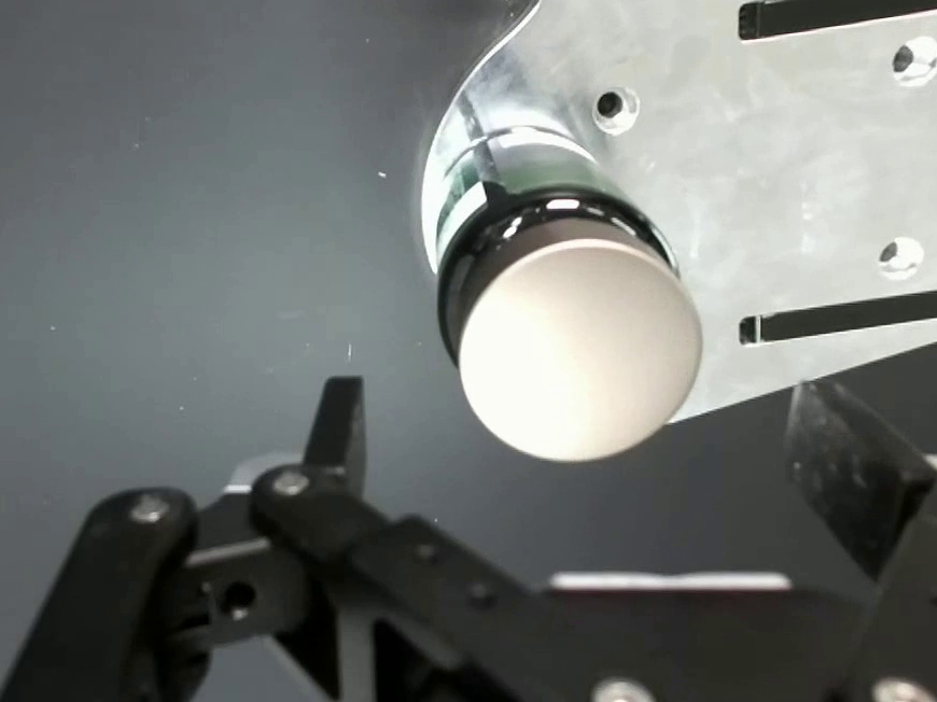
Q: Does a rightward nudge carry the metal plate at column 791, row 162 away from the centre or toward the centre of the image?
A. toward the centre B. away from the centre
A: B.
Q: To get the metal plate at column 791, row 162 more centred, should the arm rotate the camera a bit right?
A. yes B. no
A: A.
